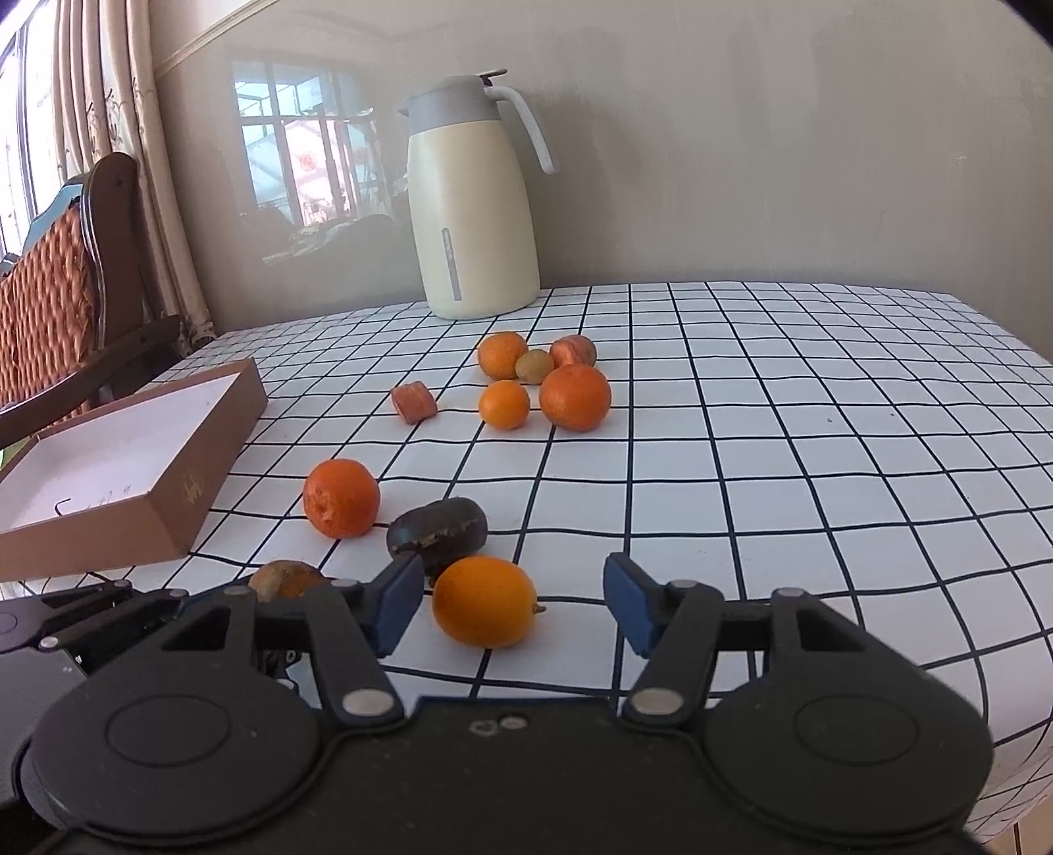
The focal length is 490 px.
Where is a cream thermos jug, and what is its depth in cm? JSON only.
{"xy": [469, 209], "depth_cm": 45.1}
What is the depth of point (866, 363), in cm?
31.1
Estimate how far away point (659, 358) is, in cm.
36.4
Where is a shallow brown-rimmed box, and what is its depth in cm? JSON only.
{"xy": [118, 485], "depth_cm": 31.1}
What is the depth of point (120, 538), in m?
0.215
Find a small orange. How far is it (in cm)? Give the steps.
Position in the image: (502, 402)
Edge pixels: (478, 405), (530, 405)
Size in the image = 530 - 478 = 52 px
Physical size ≈ 3.1 cm
Depth = focal length · physical size / size in the image = 490 · 3.1 / 52 = 29.2 cm
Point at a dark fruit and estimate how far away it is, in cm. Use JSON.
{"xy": [444, 533], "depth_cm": 18.5}
